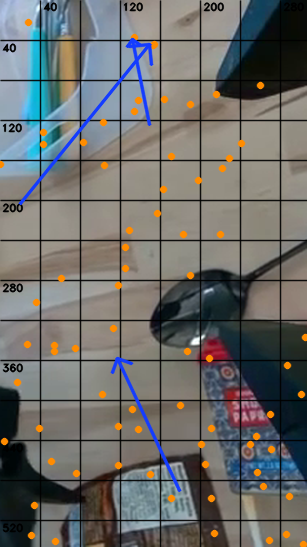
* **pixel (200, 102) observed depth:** 32 cm
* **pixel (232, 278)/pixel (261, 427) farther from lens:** pixel (232, 278)
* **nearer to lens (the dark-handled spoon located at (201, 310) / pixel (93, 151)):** the dark-handled spoon located at (201, 310)
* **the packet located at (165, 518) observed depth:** 34 cm
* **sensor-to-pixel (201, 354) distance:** 28 cm
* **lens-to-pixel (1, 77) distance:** 43 cm
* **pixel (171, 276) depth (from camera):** 34 cm
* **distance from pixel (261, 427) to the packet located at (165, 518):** 13 cm
